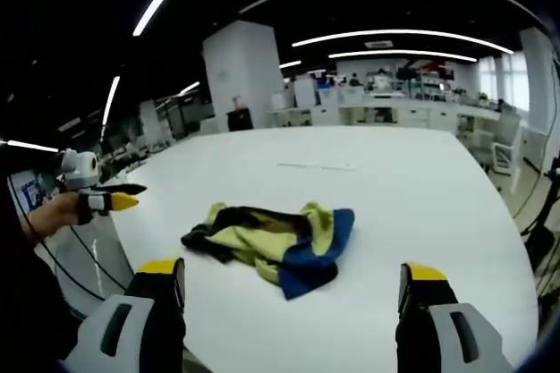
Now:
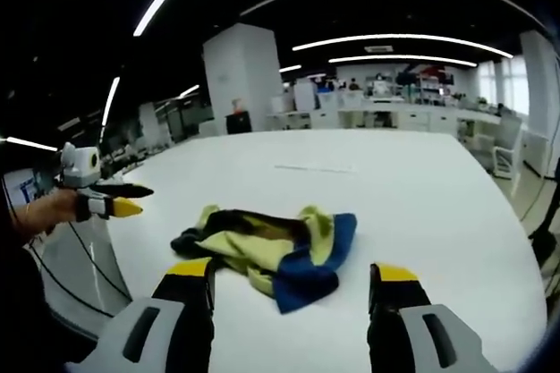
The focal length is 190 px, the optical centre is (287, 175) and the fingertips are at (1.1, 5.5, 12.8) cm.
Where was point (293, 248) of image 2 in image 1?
[296, 240]
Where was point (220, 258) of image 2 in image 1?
[229, 250]
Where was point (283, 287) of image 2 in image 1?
[288, 276]
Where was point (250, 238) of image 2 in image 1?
[256, 232]
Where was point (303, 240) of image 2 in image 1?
[305, 233]
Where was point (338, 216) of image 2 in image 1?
[337, 212]
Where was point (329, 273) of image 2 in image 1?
[329, 262]
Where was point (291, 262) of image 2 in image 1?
[294, 253]
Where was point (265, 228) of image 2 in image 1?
[270, 223]
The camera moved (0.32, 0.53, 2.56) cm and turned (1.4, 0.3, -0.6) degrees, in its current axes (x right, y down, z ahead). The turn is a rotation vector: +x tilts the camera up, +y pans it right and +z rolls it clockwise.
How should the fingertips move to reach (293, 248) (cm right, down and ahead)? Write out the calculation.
Match in image 1: (296, 240)
Lens distortion: small
With the camera's turn undone = (296, 240) rotated by (-1.4, -0.3, 0.6) degrees = (294, 245)
Disparity in y = 245 - 248 = -3 px, too small to triangulate
Depth ~ 24.7 cm
Right of the camera ~ 0.8 cm
Down from the camera ~ 10.0 cm
From the fingertips = (right, down, depth) - fingertips = (0.8, 10.0, 24.7) - (1.1, 5.5, 12.8) = (-0.3, 4.5, 11.9) cm
Would closing now pinch that exact spot? no
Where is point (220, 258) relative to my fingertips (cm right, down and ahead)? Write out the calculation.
Match in image 1: (229, 250)
Lens distortion: too large to triangulate
Depth ~ 27.3 cm
Right of the camera ~ -10.8 cm
Down from the camera ~ 13.3 cm
From the fingertips = (right, down, depth) - fingertips = (-10.8, 13.3, 27.3) - (1.1, 5.5, 12.8) = (-11.9, 7.8, 14.5) cm
Would closing now pinch that exact spot? no
